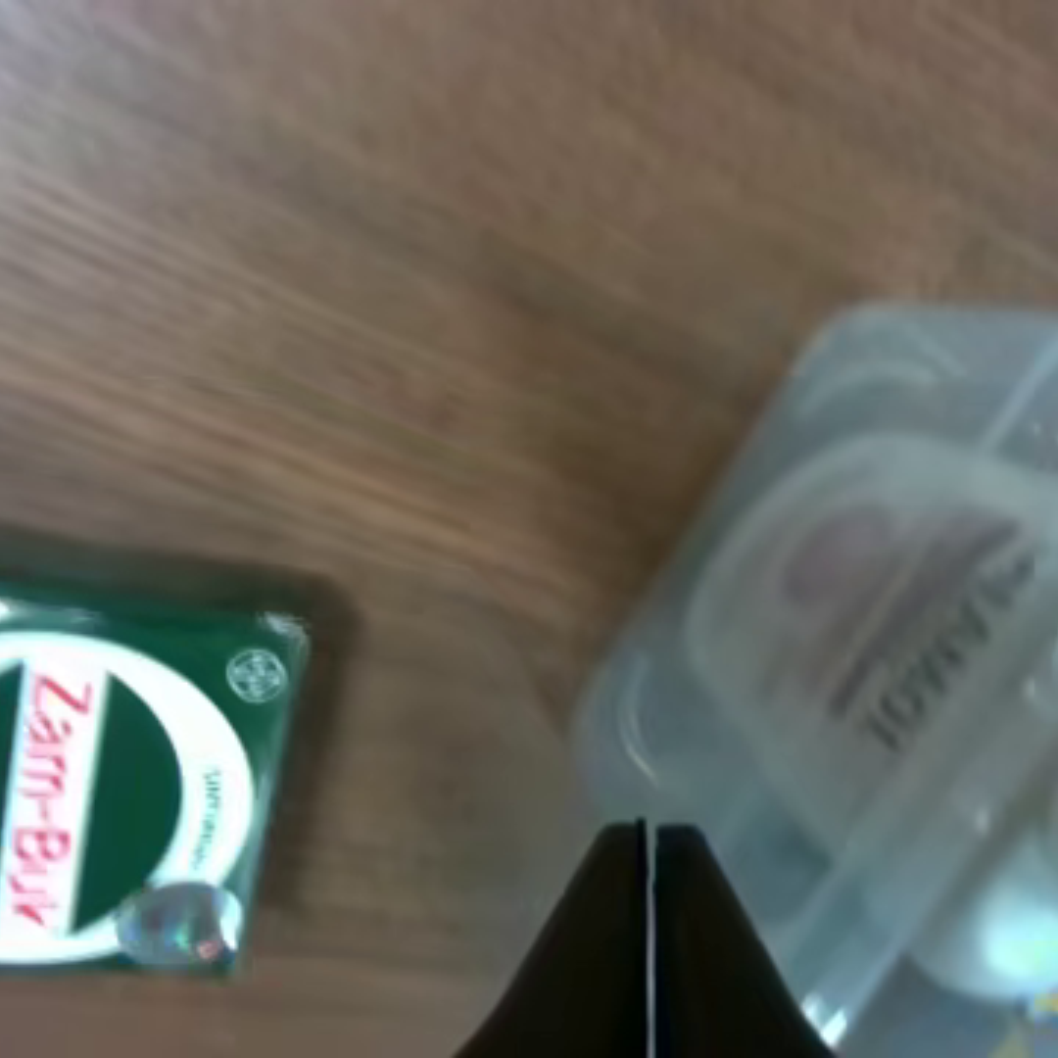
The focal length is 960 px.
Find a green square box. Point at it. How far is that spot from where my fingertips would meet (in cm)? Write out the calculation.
Where the fingertips would meet: pixel (650, 869), depth ≈ 9.5 cm
Green square box: pixel (42, 718), depth ≈ 13.3 cm
Ahead = object depth - fingertip depth = 13.3 - 9.5 = 3.8 cm
Right of the fingertips ≈ -8.6 cm
Down from the fingertips ≈ -0.7 cm
Total distance = √(ahead² + right² + down²) = √(3.8² + (-8.6)² + (-0.7)²) = 9.4 cm
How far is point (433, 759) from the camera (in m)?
0.184
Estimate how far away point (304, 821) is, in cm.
18.0
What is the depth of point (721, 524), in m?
0.185
